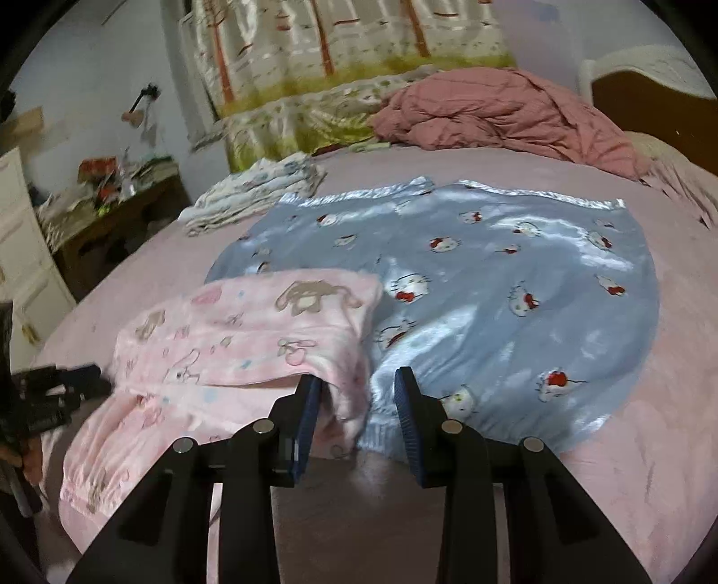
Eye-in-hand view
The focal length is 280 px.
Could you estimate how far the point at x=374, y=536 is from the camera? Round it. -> about 0.08 m
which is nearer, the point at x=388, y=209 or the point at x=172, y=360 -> the point at x=172, y=360
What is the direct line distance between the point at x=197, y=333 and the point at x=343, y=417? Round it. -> about 0.13 m
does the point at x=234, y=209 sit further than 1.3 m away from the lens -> no
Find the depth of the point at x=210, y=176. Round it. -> about 1.34 m
